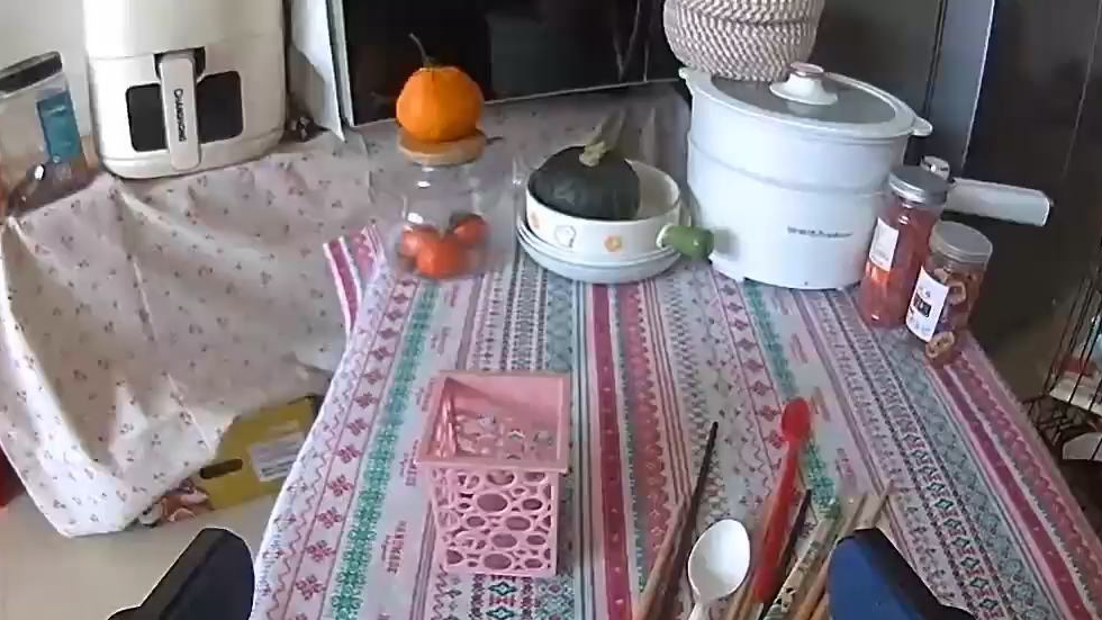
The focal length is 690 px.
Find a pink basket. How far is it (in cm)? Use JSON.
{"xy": [494, 438], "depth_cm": 42.8}
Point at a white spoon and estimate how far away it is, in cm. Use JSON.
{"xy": [719, 559], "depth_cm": 40.0}
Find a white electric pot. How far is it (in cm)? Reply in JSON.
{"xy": [787, 173], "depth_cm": 58.4}
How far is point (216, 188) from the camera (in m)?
0.70
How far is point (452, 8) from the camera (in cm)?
68.1
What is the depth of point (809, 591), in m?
0.38
